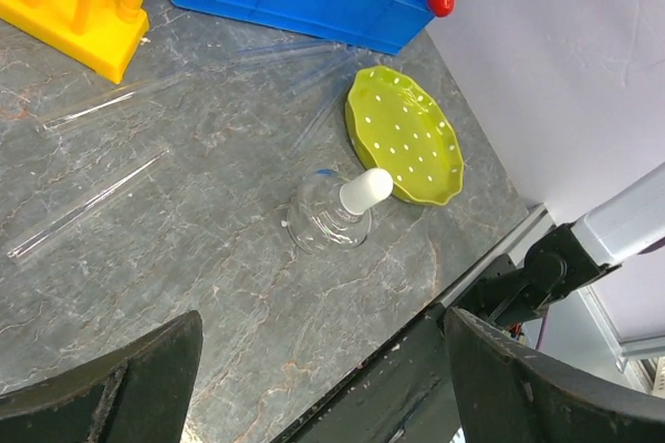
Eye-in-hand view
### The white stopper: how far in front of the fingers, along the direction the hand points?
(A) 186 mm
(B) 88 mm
A

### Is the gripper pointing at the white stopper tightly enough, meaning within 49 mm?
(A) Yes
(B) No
B

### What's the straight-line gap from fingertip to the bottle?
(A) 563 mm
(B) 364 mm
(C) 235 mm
C

